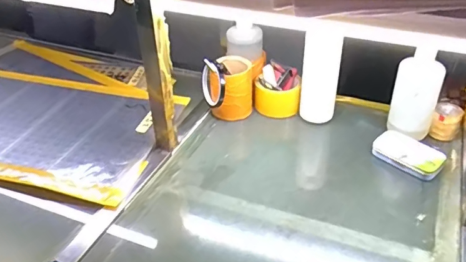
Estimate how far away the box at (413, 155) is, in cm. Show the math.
Endpoints: (375, 139), (441, 170)
Physical size ≈ 12.5 cm
Size in the image = √((441 − 375)² + (170 − 139)²) = 73 px
Focal length ≈ 430 px
Depth = focal length × physical size / size in the image = 430 × 12.5 / 73 = 73.6 cm
